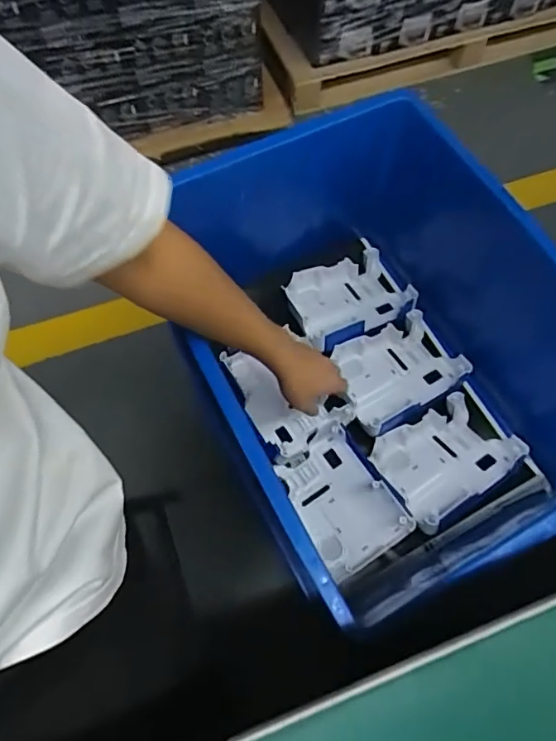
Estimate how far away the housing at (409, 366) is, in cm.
79.1
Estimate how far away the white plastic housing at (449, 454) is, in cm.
73.1
